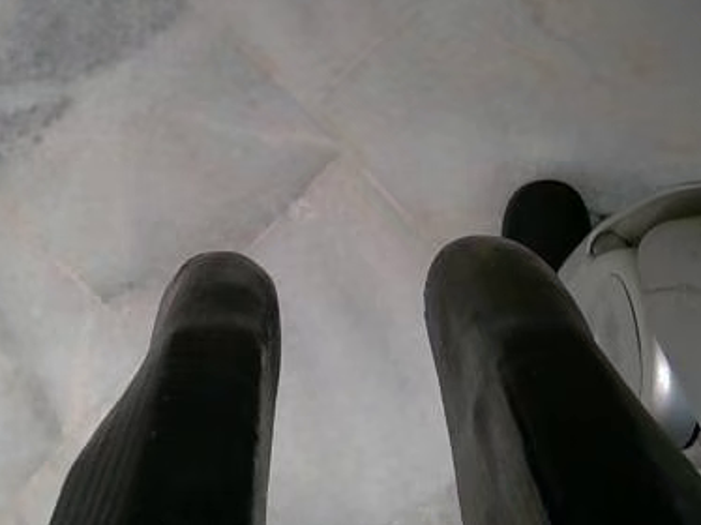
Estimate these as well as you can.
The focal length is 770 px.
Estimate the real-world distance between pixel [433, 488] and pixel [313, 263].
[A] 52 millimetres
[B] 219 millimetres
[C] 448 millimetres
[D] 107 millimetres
B
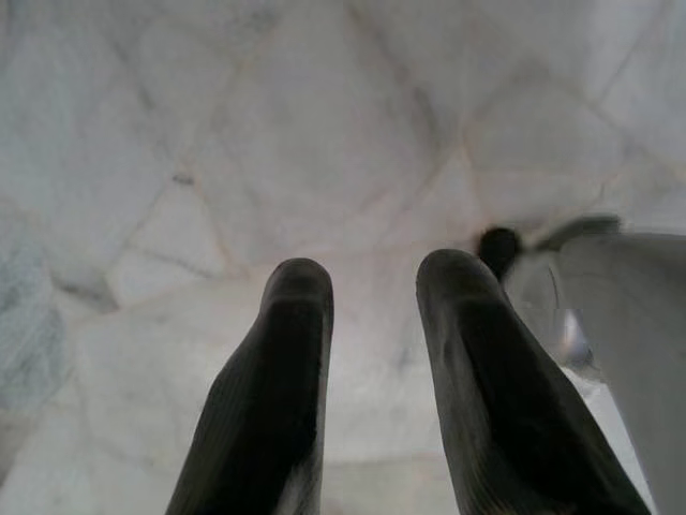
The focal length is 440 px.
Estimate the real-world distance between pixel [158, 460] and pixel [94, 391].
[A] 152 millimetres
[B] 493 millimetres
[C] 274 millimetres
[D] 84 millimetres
A
